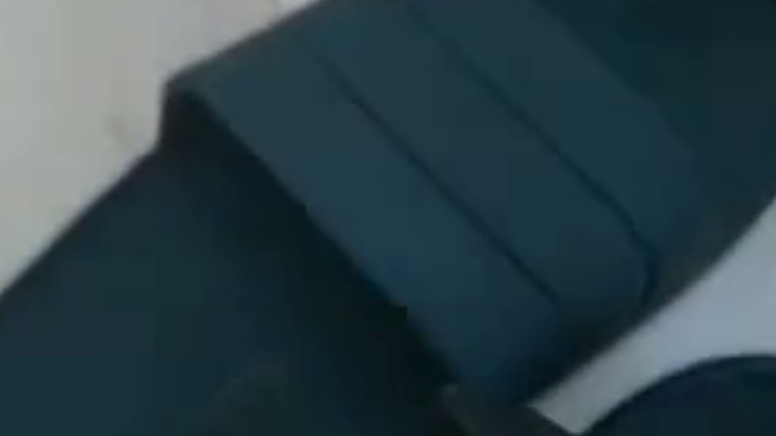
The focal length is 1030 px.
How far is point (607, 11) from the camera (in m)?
0.226
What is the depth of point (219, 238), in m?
0.216
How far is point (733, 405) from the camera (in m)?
0.196
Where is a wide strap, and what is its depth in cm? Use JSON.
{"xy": [414, 102], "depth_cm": 18.8}
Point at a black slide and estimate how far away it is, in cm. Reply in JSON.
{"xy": [462, 165], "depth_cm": 18.1}
